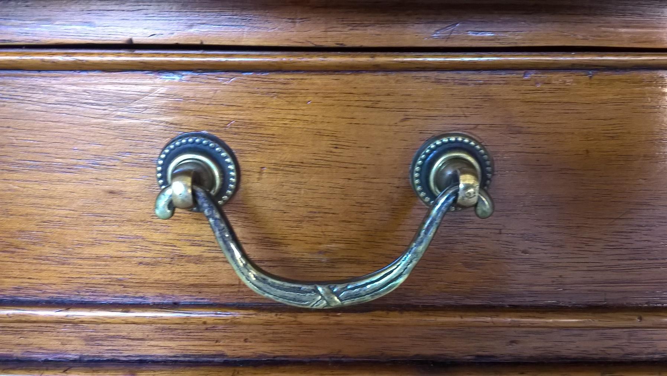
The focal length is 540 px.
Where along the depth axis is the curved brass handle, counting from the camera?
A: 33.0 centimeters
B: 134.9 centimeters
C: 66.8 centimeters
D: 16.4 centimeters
D: 16.4 centimeters
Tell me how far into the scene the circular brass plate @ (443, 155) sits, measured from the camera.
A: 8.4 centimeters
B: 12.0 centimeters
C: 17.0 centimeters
C: 17.0 centimeters
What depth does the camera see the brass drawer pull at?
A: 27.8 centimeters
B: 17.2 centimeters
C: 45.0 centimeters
B: 17.2 centimeters
